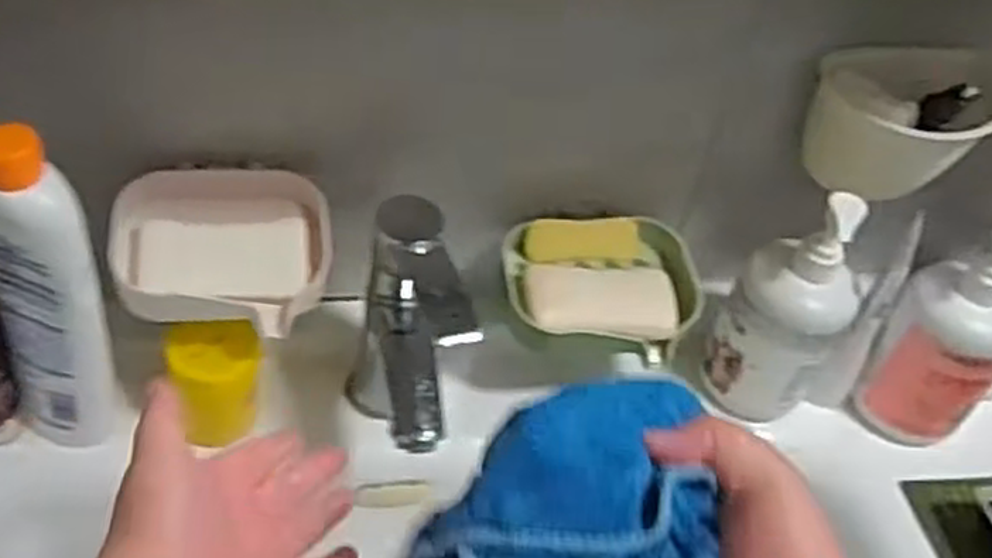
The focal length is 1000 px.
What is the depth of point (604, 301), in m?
0.666
